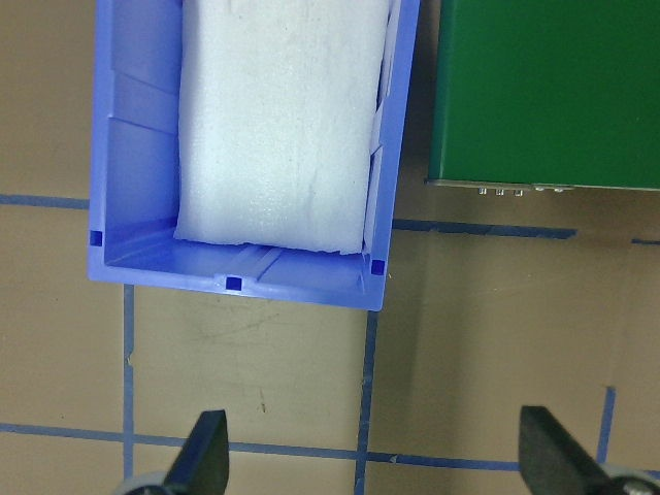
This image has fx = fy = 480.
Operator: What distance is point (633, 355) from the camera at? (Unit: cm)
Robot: 46.4cm.
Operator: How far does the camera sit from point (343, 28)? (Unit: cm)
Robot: 39.4cm.
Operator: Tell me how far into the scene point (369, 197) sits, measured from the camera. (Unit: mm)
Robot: 389mm.
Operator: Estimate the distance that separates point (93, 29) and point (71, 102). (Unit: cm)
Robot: 6.9cm.
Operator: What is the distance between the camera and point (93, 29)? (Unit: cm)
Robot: 43.2cm.
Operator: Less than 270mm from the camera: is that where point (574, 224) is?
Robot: No.
